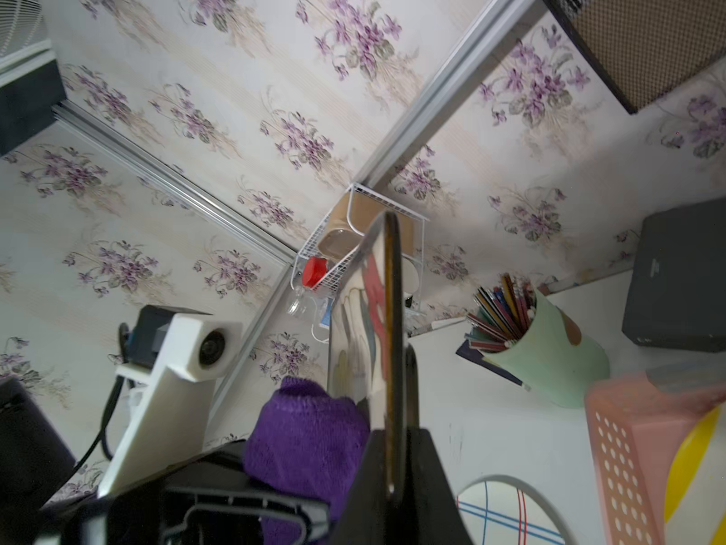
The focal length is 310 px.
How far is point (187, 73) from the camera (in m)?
0.509
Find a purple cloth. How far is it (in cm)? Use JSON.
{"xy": [307, 439], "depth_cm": 13.0}
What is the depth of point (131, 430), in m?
0.144
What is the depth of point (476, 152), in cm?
47.2
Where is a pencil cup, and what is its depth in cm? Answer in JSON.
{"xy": [558, 360], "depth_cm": 38.1}
